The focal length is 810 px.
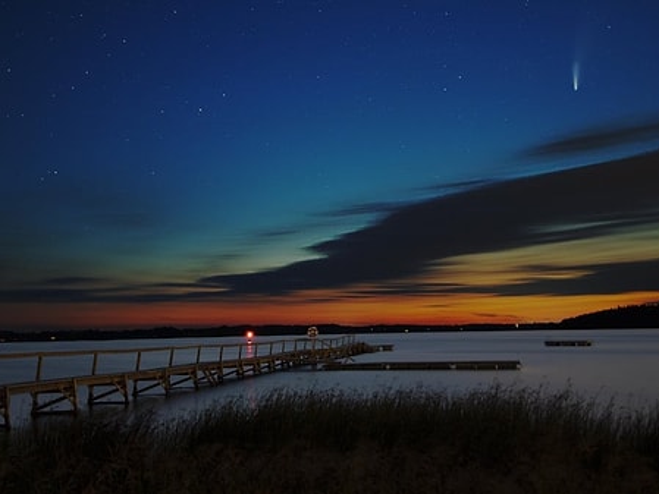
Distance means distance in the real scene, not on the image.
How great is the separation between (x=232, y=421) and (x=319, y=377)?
34.3 meters

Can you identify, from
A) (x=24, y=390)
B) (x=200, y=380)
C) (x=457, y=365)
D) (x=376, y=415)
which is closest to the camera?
(x=376, y=415)

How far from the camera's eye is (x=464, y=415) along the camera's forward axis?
16.7 m

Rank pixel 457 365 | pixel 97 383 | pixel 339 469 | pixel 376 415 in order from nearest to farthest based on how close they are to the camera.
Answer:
pixel 339 469, pixel 376 415, pixel 97 383, pixel 457 365

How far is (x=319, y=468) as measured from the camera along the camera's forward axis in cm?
1019

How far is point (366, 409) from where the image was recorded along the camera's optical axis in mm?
17736

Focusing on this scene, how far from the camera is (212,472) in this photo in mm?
9632

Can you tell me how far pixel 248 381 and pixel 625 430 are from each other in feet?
109

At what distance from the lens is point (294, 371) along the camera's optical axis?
57.4 meters

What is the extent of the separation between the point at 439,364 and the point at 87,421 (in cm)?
4560

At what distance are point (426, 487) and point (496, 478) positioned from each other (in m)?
1.58

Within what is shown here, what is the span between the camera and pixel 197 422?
17045mm

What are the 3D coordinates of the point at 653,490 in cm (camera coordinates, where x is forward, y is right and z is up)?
(923, 371, -279)

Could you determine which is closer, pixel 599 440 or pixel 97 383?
pixel 599 440

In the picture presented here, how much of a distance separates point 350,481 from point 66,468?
3504 mm

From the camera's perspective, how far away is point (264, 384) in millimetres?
45051

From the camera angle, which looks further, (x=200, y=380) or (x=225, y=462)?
(x=200, y=380)

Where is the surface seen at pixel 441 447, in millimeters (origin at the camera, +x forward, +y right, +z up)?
(12396, 1707, -3078)

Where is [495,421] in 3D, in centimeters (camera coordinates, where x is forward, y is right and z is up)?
(1560, 320, -337)

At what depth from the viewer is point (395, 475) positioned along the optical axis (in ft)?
31.7

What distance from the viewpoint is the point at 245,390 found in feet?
137

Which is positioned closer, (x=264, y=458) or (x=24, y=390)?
(x=264, y=458)

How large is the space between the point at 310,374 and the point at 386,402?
1439 inches
